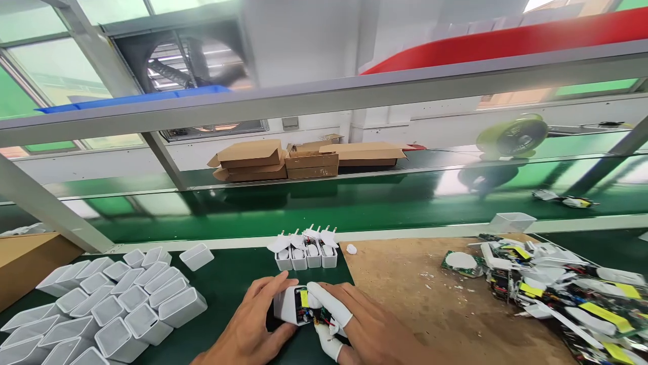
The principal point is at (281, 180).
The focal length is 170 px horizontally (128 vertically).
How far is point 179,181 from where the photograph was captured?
2.800ft

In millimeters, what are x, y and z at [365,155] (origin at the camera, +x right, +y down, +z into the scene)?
(438, -173, 878)

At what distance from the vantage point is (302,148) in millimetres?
1738

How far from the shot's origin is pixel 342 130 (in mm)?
1970

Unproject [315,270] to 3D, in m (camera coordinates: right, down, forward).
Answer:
(0.076, 0.267, 0.378)

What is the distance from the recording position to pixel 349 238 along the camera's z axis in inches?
17.26

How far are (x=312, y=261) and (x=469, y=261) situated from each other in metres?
0.295

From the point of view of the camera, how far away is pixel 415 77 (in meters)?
0.250

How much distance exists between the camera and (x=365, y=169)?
2.997 feet

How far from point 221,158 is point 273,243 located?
56.4 centimetres

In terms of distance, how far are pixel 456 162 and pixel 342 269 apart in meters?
1.090

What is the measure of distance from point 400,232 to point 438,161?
0.879m

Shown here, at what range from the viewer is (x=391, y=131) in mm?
1772

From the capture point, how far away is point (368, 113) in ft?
5.375

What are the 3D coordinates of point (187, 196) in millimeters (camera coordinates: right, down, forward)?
(-551, 121, 976)

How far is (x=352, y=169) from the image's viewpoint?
92.0cm
